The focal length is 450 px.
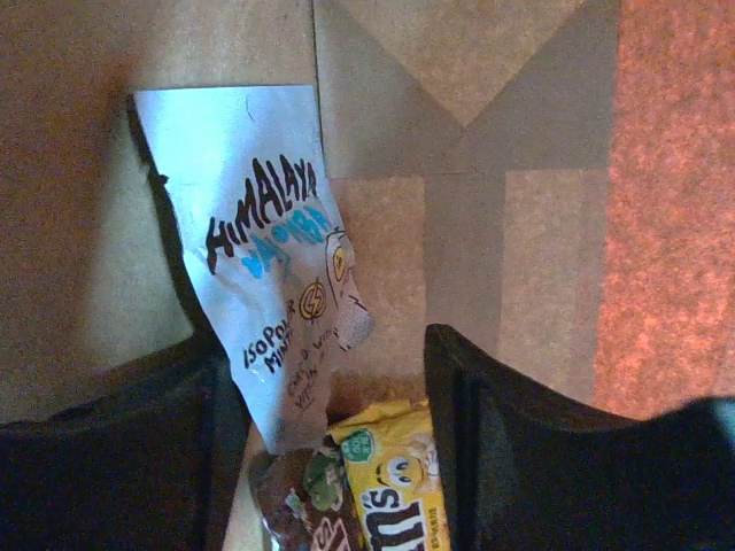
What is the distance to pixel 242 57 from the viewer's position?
0.400 feet

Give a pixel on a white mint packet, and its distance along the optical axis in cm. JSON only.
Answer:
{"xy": [270, 276], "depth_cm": 11.9}

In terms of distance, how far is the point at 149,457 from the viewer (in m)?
0.07

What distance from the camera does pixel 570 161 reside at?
17.1cm

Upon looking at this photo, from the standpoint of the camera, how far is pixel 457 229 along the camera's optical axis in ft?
0.59

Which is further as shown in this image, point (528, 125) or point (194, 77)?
point (528, 125)

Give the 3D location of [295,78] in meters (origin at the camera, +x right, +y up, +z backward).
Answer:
(-0.024, 0.065, -0.146)

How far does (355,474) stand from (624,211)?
149 mm

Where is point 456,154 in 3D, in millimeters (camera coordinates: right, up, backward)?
(34, 48, -173)

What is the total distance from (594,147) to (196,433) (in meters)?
0.17

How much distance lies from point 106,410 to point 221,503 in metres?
0.04

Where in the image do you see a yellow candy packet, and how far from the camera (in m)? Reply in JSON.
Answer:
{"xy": [396, 488], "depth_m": 0.189}

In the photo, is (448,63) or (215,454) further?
(448,63)

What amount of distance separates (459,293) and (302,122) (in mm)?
91

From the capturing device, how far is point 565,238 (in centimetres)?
17.8

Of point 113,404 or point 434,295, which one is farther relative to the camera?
point 434,295

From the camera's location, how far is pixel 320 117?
0.547 feet

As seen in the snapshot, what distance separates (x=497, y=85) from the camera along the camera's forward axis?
166 millimetres

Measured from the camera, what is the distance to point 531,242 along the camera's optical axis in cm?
17.9
